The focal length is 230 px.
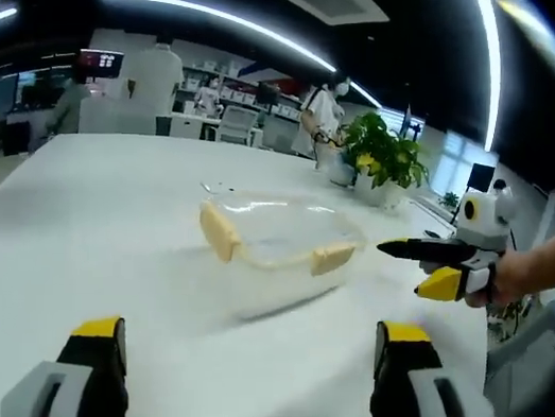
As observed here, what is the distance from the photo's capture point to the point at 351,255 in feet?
0.708

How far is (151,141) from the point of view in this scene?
2.281 ft

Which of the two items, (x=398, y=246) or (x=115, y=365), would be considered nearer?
(x=115, y=365)

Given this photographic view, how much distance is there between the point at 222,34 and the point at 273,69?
1.780 meters

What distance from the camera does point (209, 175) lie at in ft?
1.671

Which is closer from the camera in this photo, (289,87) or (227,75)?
(227,75)

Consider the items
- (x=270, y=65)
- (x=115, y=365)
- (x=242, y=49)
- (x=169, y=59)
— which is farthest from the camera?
(x=270, y=65)

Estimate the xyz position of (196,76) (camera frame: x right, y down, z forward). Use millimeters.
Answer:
(-1761, -3074, 4286)

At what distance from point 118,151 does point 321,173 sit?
2.732ft

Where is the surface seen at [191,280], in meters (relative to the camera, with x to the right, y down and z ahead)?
(-0.083, 0.071, 0.200)

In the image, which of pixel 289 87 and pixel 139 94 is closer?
pixel 139 94

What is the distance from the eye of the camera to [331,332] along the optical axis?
0.193 metres

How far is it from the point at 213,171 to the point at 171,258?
371 millimetres

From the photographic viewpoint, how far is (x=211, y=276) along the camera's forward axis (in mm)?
215

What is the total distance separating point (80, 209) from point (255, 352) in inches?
11.44

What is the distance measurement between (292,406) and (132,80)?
2.533 meters

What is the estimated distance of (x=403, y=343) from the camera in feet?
0.248

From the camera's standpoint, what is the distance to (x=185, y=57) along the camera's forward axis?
3.924m

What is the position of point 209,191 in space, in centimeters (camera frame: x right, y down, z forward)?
(-13.1, -3.4, 41.9)

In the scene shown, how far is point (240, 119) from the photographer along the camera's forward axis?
269.0 cm

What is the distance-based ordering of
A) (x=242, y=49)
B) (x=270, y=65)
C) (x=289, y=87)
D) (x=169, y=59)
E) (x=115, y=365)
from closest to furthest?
1. (x=115, y=365)
2. (x=169, y=59)
3. (x=242, y=49)
4. (x=270, y=65)
5. (x=289, y=87)

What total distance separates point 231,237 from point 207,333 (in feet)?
0.269

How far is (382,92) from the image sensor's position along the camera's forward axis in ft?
15.763
